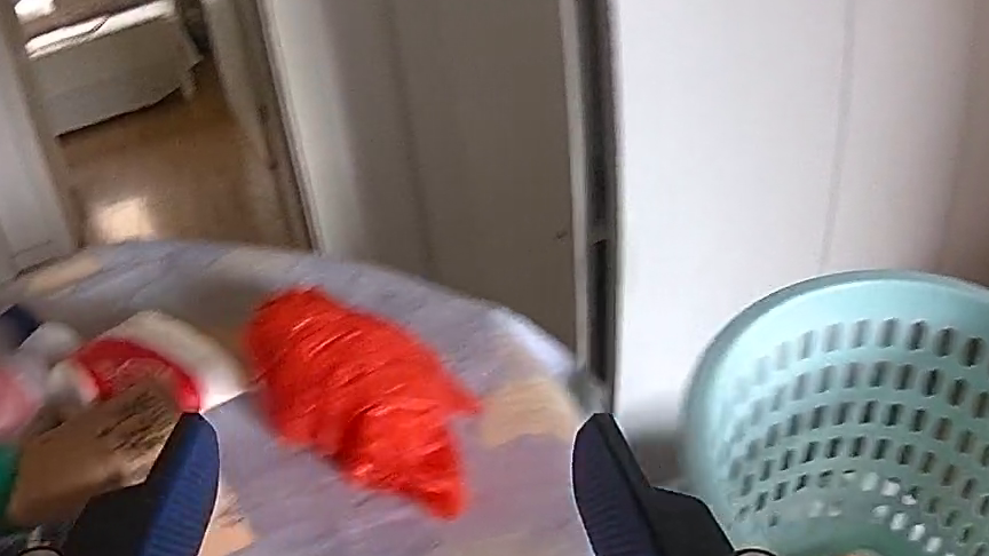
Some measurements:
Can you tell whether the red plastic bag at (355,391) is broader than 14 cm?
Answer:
no
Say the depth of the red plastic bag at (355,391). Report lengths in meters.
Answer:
0.258 m
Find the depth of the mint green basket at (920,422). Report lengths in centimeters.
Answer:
36.3 cm
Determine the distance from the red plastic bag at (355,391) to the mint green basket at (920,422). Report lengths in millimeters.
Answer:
379 mm
